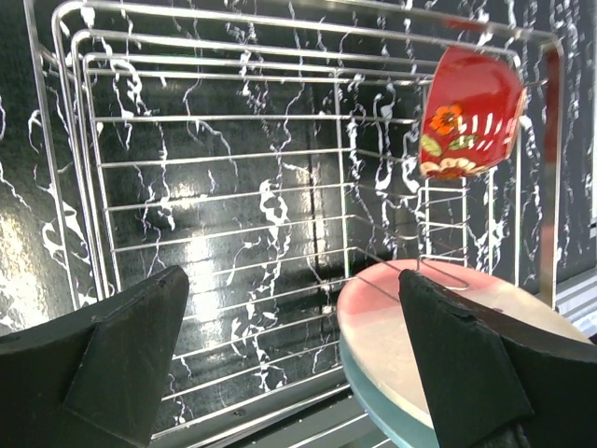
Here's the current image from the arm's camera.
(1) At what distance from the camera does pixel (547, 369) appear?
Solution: 6.2cm
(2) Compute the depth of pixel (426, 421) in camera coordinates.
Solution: 22.4cm
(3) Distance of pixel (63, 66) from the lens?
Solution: 24.8cm
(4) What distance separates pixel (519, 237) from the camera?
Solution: 51.3cm
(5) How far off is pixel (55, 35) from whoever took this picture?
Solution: 24.4cm
